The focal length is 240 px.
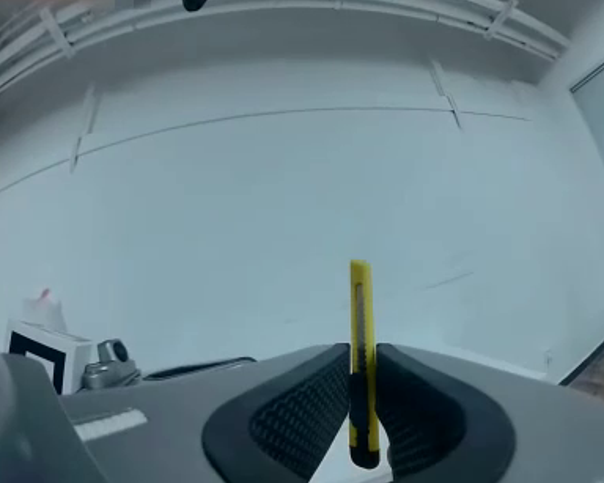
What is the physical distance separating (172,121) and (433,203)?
4.936ft

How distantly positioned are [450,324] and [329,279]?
0.654m

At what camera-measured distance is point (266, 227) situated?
3.587ft

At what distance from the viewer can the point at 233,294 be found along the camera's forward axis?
1.041 m

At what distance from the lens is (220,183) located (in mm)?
1136

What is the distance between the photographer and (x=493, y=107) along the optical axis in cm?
123.5

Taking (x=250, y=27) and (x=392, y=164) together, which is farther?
(x=250, y=27)

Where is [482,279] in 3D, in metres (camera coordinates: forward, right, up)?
(1.018, 0.947, -0.219)

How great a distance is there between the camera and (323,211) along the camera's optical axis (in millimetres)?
1103

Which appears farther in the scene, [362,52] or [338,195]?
[362,52]

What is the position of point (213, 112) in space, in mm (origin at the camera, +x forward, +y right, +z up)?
(1216, -516, 693)

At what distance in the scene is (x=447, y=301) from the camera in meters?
1.006

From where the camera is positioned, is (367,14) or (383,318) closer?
(383,318)

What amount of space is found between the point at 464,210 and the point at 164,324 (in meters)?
1.616

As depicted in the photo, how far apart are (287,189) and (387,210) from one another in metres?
0.501

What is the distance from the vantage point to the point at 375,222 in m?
1.090

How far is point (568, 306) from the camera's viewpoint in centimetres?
94.9
